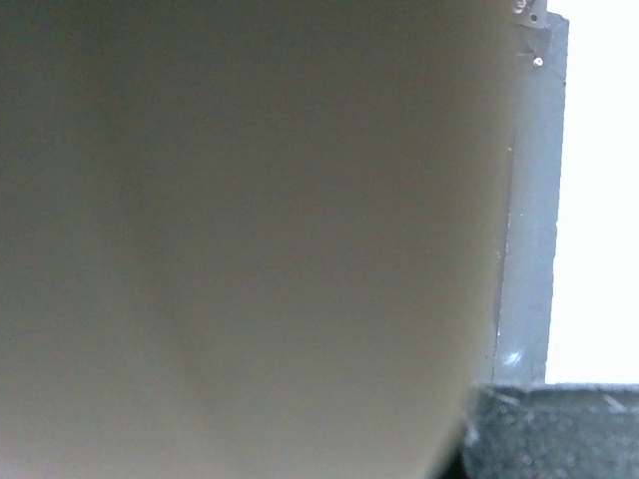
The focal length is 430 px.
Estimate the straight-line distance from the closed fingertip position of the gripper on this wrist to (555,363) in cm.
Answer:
30.2

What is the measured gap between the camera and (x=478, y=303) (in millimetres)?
348

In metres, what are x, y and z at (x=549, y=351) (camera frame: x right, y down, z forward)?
(0.197, 0.096, 0.360)

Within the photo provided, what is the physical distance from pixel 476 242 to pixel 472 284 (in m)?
0.035

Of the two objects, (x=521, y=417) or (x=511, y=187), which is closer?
(x=521, y=417)

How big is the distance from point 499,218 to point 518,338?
102 millimetres

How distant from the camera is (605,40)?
41.5 centimetres

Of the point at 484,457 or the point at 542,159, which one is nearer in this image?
the point at 484,457

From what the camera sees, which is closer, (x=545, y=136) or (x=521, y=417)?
(x=521, y=417)

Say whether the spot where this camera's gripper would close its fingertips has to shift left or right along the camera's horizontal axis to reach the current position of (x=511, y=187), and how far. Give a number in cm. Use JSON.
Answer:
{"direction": "right", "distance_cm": 16.0}

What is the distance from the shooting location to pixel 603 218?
39.2cm

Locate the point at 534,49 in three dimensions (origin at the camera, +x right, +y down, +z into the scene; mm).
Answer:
(197, -174, 384)

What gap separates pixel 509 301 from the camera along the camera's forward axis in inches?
13.89

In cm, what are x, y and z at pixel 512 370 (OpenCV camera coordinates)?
(15.9, 10.8, 34.7)

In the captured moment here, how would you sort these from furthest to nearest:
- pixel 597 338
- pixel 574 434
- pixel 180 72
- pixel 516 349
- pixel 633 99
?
pixel 633 99, pixel 597 338, pixel 516 349, pixel 180 72, pixel 574 434

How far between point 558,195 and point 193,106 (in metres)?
0.368

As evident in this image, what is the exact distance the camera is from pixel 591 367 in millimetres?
371

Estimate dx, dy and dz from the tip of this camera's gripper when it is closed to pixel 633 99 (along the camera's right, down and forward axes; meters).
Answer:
(0.311, -0.161, 0.269)

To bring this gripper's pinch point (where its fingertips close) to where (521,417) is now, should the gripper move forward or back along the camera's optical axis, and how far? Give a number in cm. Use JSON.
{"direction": "back", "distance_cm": 11.7}

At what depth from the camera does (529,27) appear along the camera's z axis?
38.5 cm

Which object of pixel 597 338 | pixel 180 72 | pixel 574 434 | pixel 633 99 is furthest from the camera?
pixel 633 99

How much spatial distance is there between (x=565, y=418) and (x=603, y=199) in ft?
1.455

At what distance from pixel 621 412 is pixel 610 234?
0.440m

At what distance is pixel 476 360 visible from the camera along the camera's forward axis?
1.112 ft

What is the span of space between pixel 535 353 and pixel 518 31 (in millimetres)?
286

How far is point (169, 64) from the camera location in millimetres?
103

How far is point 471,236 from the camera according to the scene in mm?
348
